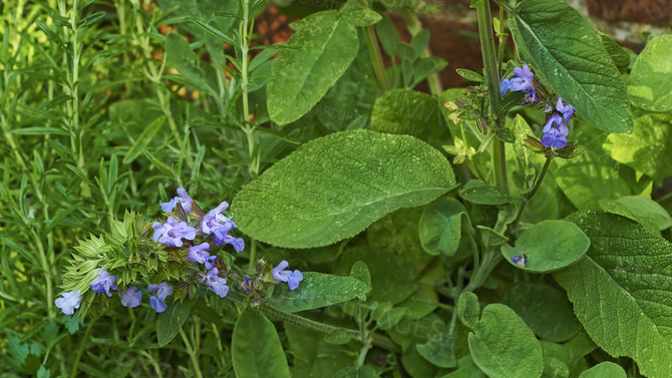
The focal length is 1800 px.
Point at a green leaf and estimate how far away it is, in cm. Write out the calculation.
Location: (339, 187)
Endpoints: (235, 216), (443, 159)
Apparent size = √((443 - 235)² + (216 - 159)²) = 216 px
True size ≈ 11.2 cm
Depth = focal length · true size / apparent size = 1800 · 11.2 / 216 = 93.3 cm
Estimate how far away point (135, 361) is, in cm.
101.7
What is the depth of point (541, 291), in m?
0.980
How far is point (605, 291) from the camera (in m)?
0.946
